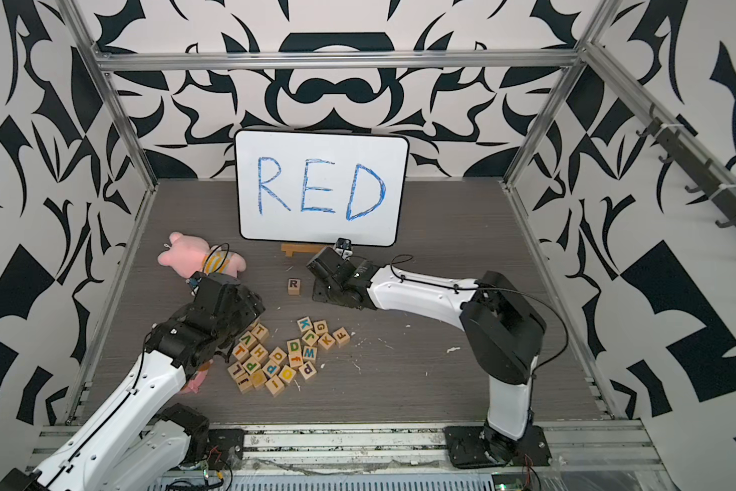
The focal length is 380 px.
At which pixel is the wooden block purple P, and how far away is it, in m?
(307, 370), 0.830 m
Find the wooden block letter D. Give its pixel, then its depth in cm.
(294, 347), 86.2 cm
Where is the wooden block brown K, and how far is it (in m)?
(326, 340), 0.872 m
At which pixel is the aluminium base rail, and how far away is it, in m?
(421, 451), 0.764 m
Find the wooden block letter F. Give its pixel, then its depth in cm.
(341, 335), 87.8 cm
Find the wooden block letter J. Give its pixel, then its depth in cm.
(309, 338), 87.6 cm
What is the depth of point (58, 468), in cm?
41.3
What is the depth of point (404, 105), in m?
1.077
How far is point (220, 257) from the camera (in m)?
0.956
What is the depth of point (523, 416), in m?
0.609
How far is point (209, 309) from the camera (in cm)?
60.0
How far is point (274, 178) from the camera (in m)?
0.946
